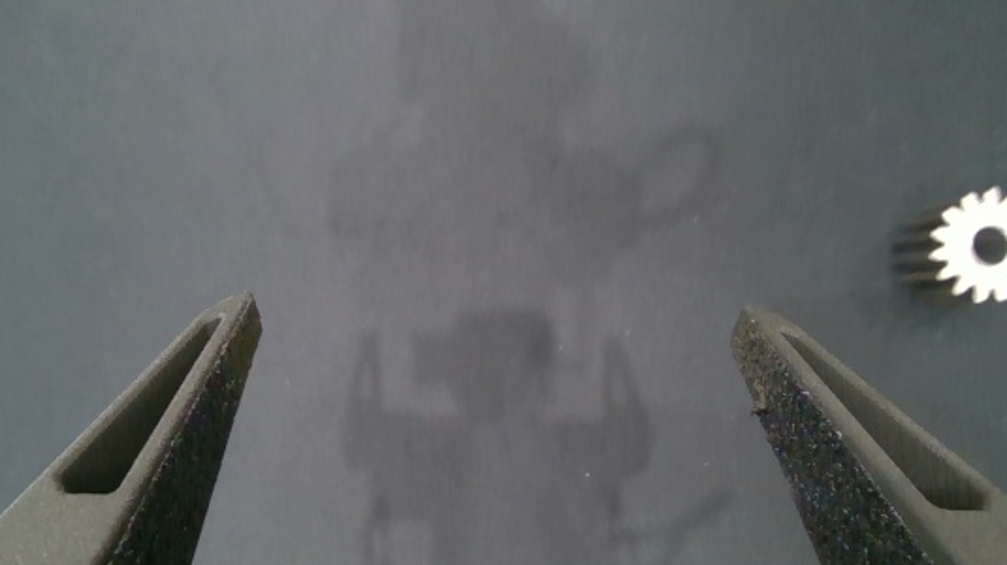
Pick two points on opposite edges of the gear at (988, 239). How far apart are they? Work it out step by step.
Physical size ≈ 4.2 cm
Endpoints: (988, 191), (988, 298)
Size in pixels = 298 - 191 = 107 px
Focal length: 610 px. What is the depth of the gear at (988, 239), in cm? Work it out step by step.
Distance from the camera = focal length * physical size / size in pixels = 610 * 4.2 / 107 = 23.9 cm
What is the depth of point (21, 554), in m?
0.07
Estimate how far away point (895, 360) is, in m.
0.26
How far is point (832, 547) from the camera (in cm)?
9.2
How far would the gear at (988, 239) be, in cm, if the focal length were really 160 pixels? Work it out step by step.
Distance from the camera = focal length * physical size / size in pixels = 160 * 4.2 / 107 = 6.3 cm
